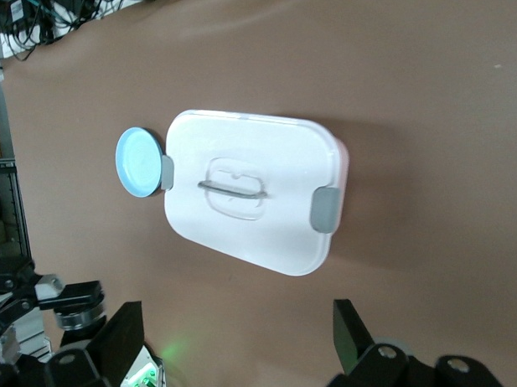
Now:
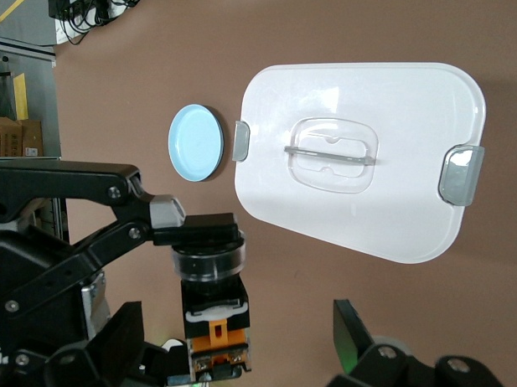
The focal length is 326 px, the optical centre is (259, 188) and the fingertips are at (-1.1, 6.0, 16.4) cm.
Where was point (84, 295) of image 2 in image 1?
out of view
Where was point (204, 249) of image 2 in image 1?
[75, 309]
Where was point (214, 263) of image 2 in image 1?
[82, 317]
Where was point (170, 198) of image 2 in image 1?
[51, 277]
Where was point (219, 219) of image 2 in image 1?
[86, 287]
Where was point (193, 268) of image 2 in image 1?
[68, 323]
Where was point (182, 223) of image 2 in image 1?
[59, 294]
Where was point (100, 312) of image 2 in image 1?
[10, 350]
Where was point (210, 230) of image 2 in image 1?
[77, 298]
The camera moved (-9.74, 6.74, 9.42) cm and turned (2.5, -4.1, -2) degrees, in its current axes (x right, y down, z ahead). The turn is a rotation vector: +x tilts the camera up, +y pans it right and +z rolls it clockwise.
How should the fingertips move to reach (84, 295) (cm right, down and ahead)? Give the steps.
In image 1: out of view, so can't triangulate
Estimated depth: about 14.9 cm
Right of the camera = (x - centre x) * depth / focal length = (84 - 259) * 14.9 / 326 = -8.0 cm
Down from the camera = (y - centre y) * depth / focal length = (295 - 188) * 14.9 / 326 = 4.9 cm
Offset = (right, down, depth) - fingertips = (-8.0, 4.9, 14.9) - (-1.1, 6.0, 16.4) = (-6.9, -1.1, -1.5) cm
Between the fingers? no
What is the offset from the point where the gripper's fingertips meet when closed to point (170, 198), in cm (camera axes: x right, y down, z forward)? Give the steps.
In image 1: (51, 277)
Lens distortion: small
Without the rotation = (51, 277) rotated by (-2.5, 4.1, 2) degrees = (77, 282)
Disparity in x = 77 - 170 = -93 px
Pixels from centre = 77 - 259 = -182 px
Depth = (focal length * move right - pixels from centre * move ahead) / disparity = (326 * (-9.74) - (-182) * 9.42) / (-93) = (-3175.24 - (-1714.44)) / (-93) = -1460.8 / (-93) = 15.7 cm
Right of the camera = (x - centre x) * depth / focal length = (170 - 259) * 15.7 / 326 = -4.3 cm
Down from the camera = (y - centre y) * depth / focal length = (198 - 188) * 15.7 / 326 = 0.5 cm
Offset = (right, down, depth) - fingertips = (-4.3, 0.5, 15.7) - (-1.1, 6.0, 16.4) = (-3.2, -5.5, -0.7) cm
Between the fingers? no
